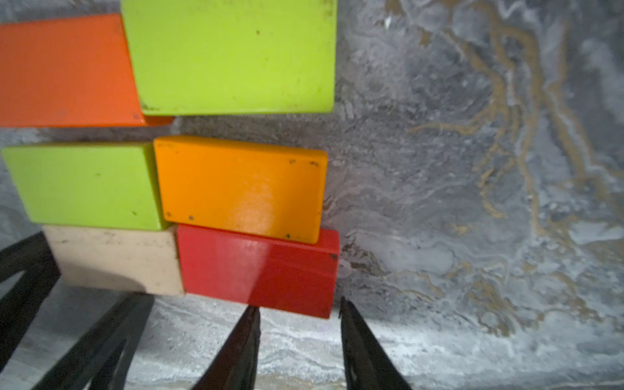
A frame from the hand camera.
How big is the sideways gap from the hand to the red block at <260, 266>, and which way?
Something like 1.6 cm left.
